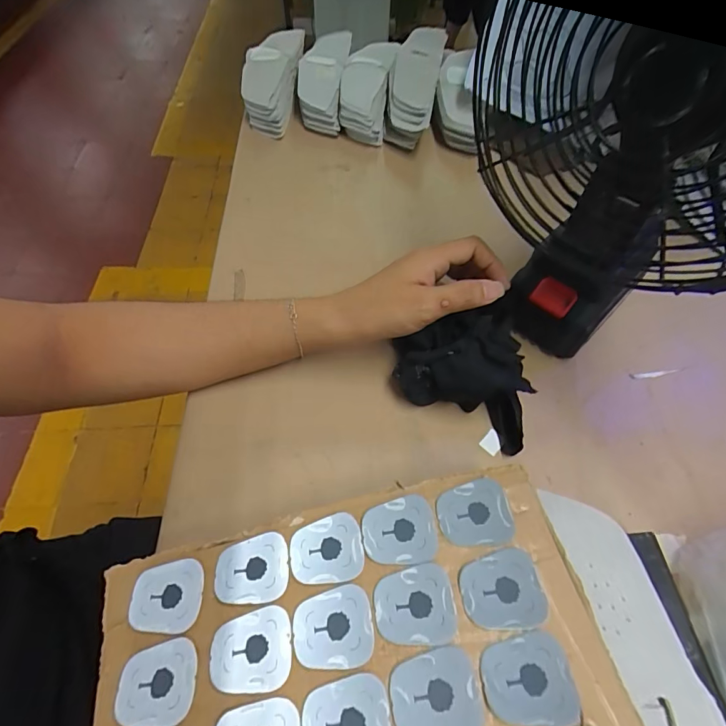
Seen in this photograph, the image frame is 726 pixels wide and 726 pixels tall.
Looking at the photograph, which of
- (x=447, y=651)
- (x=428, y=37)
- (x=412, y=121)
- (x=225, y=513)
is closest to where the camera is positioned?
(x=447, y=651)

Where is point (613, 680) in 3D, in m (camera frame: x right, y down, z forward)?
(0.112, 0.142, 0.188)

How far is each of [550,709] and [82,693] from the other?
33.3cm

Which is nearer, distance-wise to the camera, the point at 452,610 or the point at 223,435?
the point at 452,610

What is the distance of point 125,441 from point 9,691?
910 mm

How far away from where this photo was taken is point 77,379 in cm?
29.0

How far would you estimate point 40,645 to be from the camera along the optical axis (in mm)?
324

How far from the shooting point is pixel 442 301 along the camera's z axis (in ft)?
0.93

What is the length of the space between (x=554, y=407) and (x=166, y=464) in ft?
3.59

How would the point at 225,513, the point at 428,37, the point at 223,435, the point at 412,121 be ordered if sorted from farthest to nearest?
the point at 428,37
the point at 412,121
the point at 223,435
the point at 225,513

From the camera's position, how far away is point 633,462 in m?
0.31

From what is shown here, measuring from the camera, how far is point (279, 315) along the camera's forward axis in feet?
1.00

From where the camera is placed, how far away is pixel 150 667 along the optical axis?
206 millimetres

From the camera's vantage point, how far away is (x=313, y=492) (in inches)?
11.55

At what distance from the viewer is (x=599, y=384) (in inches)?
13.69

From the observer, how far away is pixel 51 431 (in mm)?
1093

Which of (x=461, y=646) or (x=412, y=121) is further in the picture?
(x=412, y=121)

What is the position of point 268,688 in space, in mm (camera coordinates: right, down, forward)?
(-43, 150, 194)

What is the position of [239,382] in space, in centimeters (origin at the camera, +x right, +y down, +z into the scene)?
(-9.8, 1.6, 33.5)

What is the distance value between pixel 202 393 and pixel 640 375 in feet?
1.17

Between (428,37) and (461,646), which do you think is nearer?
(461,646)

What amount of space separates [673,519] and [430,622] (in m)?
0.20
